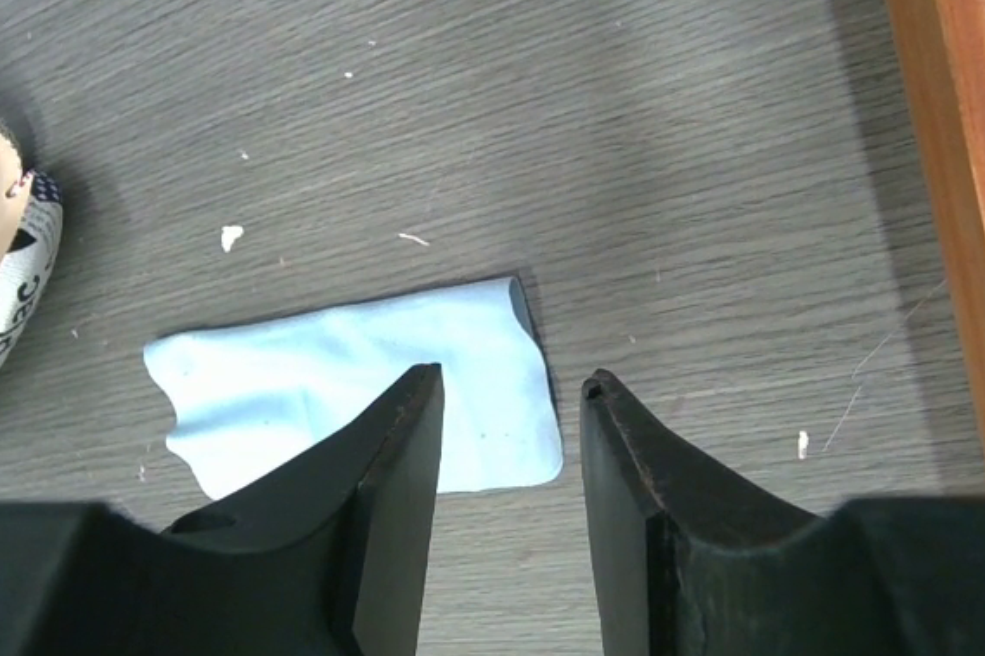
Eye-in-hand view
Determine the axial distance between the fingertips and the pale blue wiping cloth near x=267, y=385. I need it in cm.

5.5 centimeters

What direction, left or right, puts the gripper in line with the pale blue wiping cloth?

left

